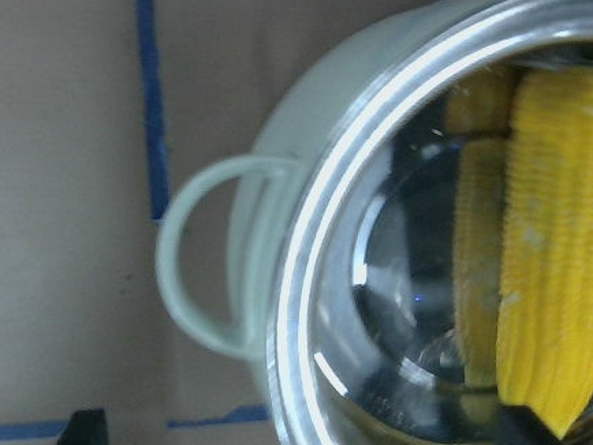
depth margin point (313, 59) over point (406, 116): 0.12 metres
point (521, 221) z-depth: 0.27 metres
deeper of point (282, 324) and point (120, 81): point (120, 81)
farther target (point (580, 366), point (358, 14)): point (358, 14)
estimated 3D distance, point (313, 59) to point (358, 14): 0.03 metres
